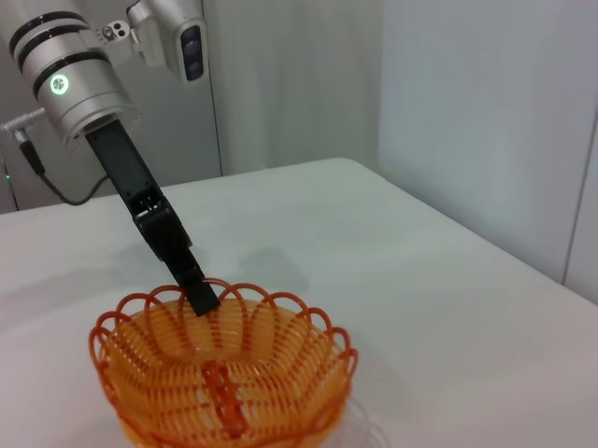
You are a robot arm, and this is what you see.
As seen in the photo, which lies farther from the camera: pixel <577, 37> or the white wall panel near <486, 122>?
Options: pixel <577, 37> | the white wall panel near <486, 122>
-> the white wall panel near <486, 122>
